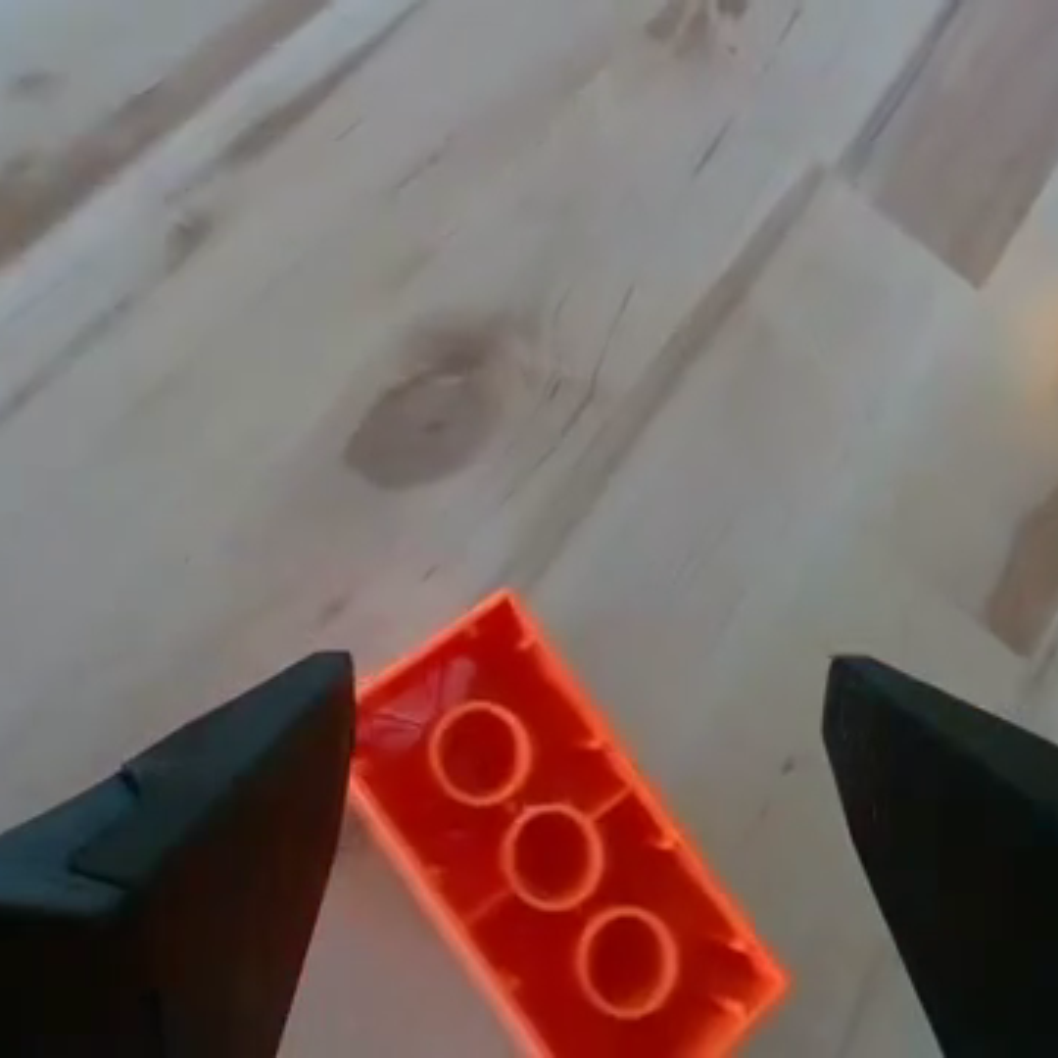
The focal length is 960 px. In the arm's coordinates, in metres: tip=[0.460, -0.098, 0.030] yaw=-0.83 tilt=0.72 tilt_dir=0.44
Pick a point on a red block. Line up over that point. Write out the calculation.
Red block: at (562, 862)
Going straight down, the gripper lands at: (563, 724)
Offset right in the image ≈ -0.001 m
Offset up in the image ≈ -0.017 m
Image right, in the arm's axes = (cos(yaw), sin(yaw)) = (cos(-0.83), sin(-0.83)) = (0.675, -0.738)
Image up, in the arm's axes = (-sin(yaw), cos(yaw)) = (0.738, 0.675)
Move = offset right × image right + offset up × image up = -0.001 × (0.675, -0.738) + (-0.017) × (0.738, 0.675) = (-0.013, -0.011) m
New position = tip + move = (0.460, -0.098) + (-0.013, -0.011) = (0.447, -0.109) m
Distance to move = √((-0.013)² + (-0.011)²) = 0.017 m
Lined up before the move (within 0.02 m)? 0.017 < 0.02, so yes
